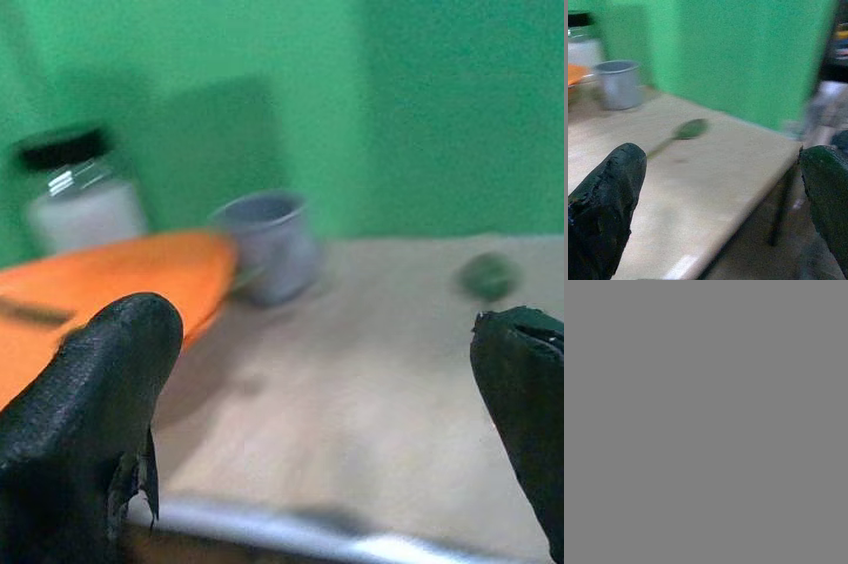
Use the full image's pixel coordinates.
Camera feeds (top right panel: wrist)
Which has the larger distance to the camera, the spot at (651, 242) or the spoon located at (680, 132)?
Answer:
the spoon located at (680, 132)
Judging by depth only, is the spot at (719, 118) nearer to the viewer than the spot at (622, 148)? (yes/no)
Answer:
no
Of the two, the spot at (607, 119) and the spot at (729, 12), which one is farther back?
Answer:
the spot at (607, 119)
